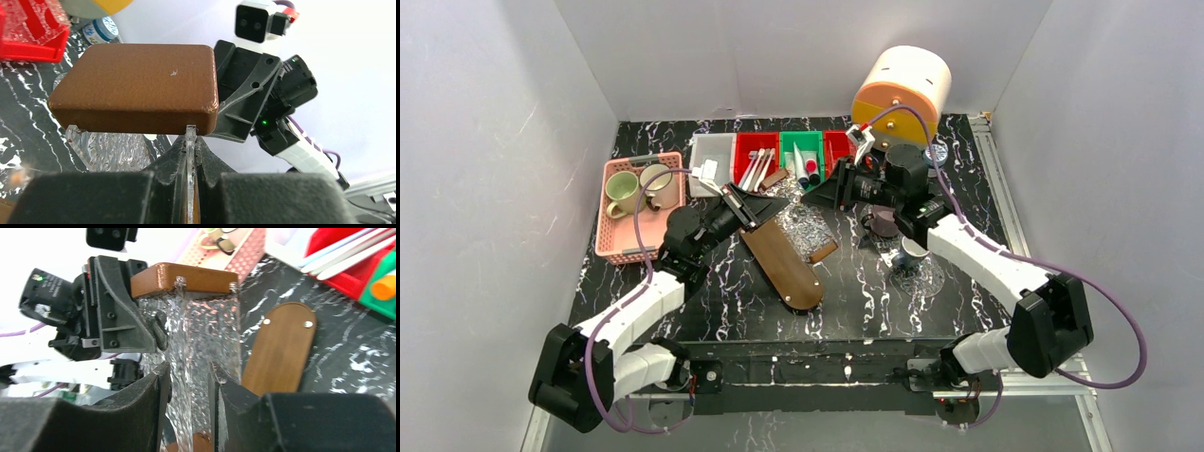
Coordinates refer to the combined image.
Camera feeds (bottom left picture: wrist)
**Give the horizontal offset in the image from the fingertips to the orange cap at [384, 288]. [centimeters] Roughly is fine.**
24 cm to the right or so.

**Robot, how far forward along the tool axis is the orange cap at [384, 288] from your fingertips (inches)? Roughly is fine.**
Around 5 in forward.

